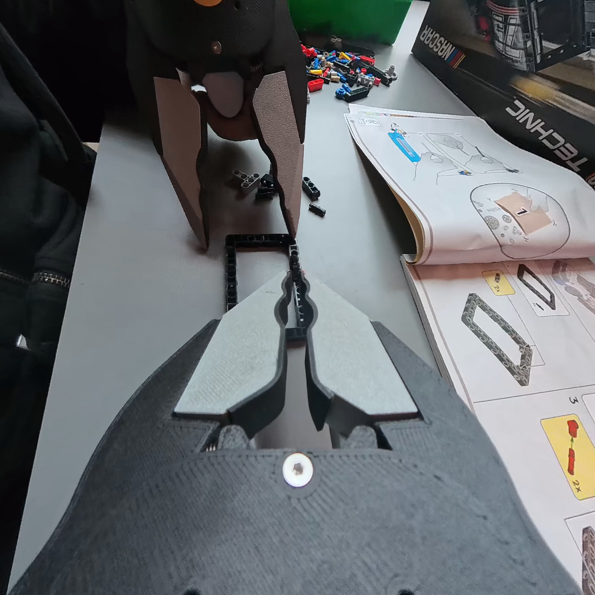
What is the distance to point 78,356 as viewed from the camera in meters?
0.151

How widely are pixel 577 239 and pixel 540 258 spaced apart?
1.12 inches

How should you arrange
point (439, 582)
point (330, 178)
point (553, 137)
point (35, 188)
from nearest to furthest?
point (439, 582) → point (35, 188) → point (330, 178) → point (553, 137)

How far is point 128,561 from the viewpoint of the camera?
0.039m

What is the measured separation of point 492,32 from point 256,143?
330mm

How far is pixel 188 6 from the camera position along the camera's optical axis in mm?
135

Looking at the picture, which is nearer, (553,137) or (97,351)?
(97,351)

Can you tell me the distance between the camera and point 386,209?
0.796ft

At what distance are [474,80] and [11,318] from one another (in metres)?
0.545

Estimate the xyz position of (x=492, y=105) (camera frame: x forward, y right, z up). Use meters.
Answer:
(0.330, 0.255, 0.252)

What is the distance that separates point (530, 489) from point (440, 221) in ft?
0.577

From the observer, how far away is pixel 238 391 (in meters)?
0.069

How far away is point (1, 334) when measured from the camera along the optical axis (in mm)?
143

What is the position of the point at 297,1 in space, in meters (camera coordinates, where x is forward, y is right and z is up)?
(0.357, 0.000, 0.421)

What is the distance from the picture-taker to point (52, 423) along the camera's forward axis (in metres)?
0.135

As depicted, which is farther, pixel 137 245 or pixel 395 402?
pixel 137 245

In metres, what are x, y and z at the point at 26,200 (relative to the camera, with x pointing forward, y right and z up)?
(0.170, -0.185, 0.066)

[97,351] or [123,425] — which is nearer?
[123,425]

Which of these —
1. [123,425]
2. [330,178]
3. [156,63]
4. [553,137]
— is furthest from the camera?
[553,137]

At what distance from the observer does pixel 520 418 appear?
0.537 ft

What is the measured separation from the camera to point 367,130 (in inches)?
11.66

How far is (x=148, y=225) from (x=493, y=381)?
0.279 metres

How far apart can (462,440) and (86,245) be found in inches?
9.53
